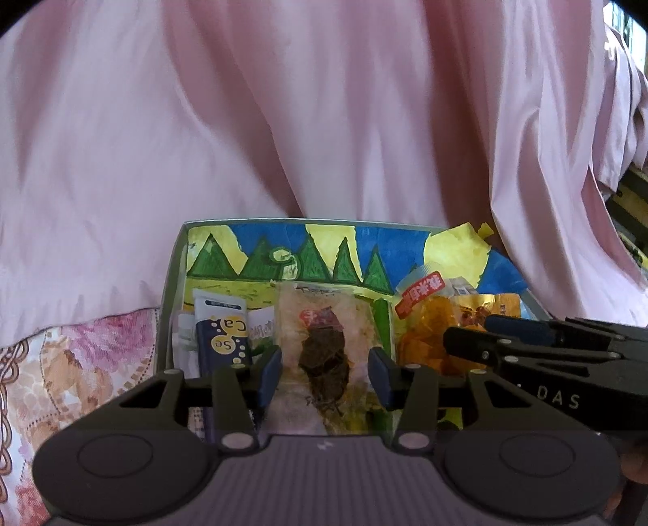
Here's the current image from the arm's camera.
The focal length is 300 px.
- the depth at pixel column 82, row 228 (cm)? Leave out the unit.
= 23.1
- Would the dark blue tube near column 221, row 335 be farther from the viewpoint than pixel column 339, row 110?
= Nope.
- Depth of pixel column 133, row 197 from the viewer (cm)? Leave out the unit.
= 25.9
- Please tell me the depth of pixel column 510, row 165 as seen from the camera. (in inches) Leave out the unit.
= 10.9
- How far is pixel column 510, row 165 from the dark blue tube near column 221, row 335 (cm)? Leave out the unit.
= 33.9
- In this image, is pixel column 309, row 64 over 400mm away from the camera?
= Nope.
